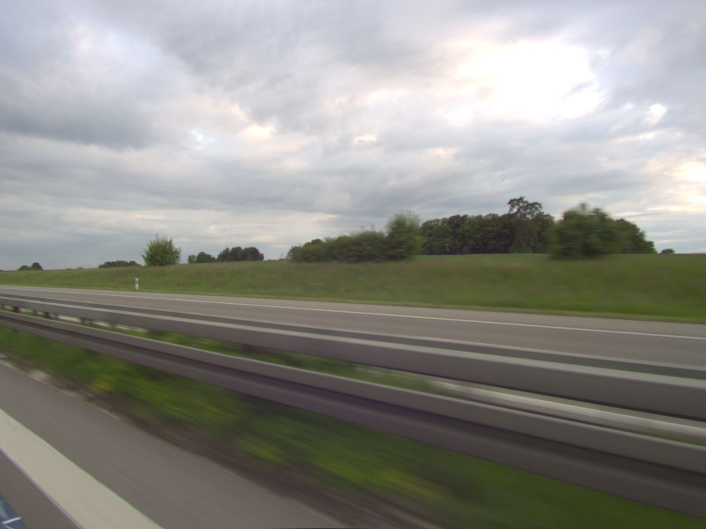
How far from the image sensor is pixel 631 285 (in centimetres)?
2049

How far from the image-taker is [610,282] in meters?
21.6

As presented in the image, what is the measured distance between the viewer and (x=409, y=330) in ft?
41.2

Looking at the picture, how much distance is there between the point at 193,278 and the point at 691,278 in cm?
3661

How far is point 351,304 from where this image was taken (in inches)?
869

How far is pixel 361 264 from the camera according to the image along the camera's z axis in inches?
1439

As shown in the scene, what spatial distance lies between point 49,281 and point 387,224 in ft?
170

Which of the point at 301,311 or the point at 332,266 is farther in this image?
the point at 332,266

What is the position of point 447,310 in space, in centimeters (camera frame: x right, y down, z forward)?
(389, 184, 1858)

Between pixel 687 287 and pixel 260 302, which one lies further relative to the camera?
pixel 260 302

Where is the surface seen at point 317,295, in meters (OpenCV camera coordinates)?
(-2.21, 1.86, 27.30)

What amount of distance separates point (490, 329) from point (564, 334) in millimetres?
1852

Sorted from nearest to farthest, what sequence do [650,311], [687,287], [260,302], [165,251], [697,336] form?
1. [697,336]
2. [650,311]
3. [687,287]
4. [260,302]
5. [165,251]

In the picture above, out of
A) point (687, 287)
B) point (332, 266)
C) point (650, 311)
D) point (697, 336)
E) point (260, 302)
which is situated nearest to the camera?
point (697, 336)

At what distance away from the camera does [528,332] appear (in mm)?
12345

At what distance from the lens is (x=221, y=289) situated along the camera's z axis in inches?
1381

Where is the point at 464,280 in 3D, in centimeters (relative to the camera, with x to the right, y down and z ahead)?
(652, 88, 2628)

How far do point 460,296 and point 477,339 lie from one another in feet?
35.5

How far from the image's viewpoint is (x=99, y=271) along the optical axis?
59537mm

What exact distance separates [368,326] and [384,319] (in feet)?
6.23

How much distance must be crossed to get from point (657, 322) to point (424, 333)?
7.64 m

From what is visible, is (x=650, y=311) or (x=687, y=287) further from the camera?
(x=687, y=287)

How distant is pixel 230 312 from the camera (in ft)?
60.8
